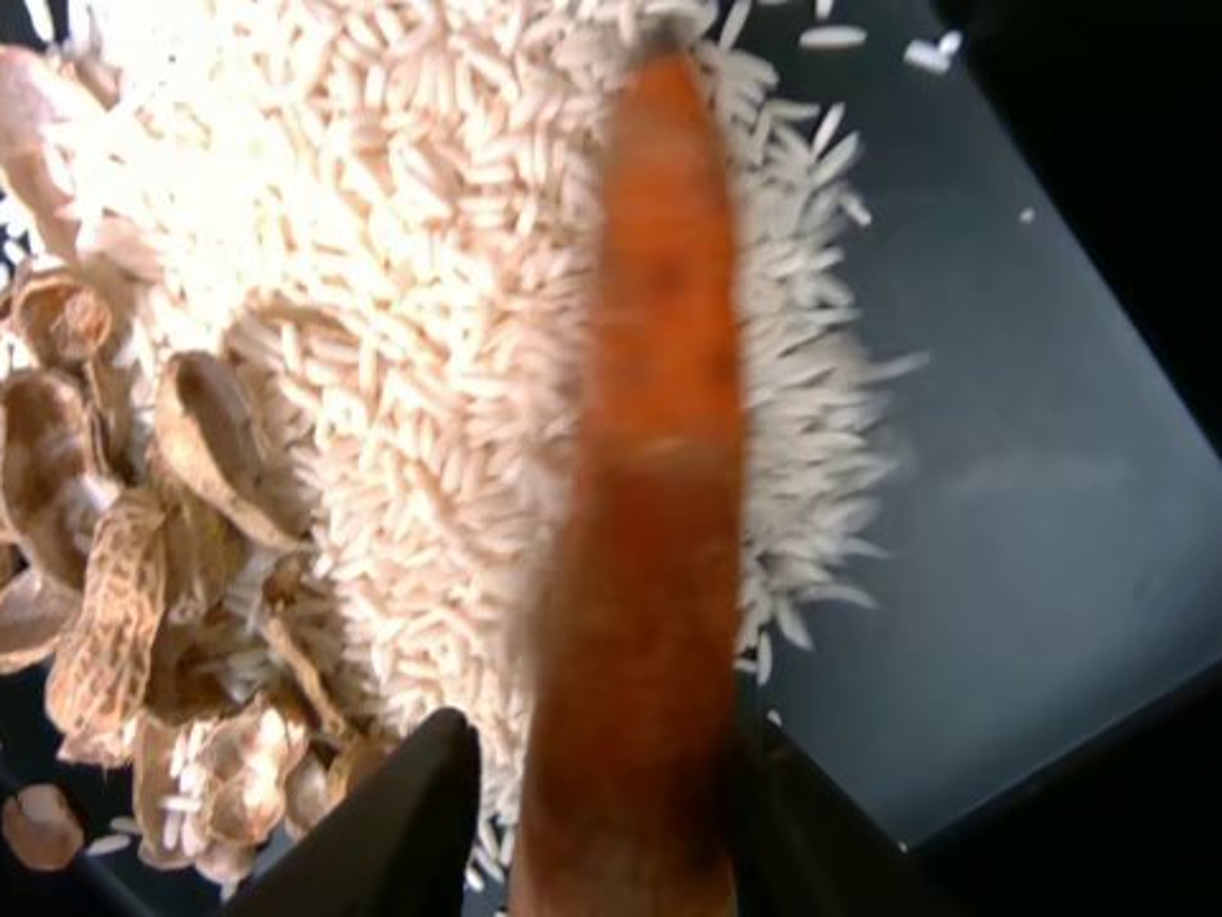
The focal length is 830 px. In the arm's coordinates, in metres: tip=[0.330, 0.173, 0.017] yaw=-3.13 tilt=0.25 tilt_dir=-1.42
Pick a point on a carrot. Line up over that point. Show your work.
Carrot: pixel (622, 854)
Where the gripper would land: (597, 753)
Gap right in the picture ≈ 0.003 m
Gap up in the picture ≈ -0.002 m
Picture right, in the arm's axes = (cos(yaw), sin(yaw)) = (cos(-3.13), sin(-3.13)) = (-1.000, -0.012)
Picture up, in the arm's axes = (-sin(yaw), cos(yaw)) = (0.012, -1.000)
Move = gap right * picture right + gap up * picture up = 0.003 * (-1.000, -0.012) + (-0.002) * (0.012, -1.000) = (-0.003, 0.002) m
New position = tip + move = (0.330, 0.173) + (-0.003, 0.002) = (0.327, 0.175) m
Distance to move = sqrt((-0.003)^2 + 0.002^2) = 0.004 m
Lined up before moving (within 0.02 m)? 0.004 < 0.02, so yes
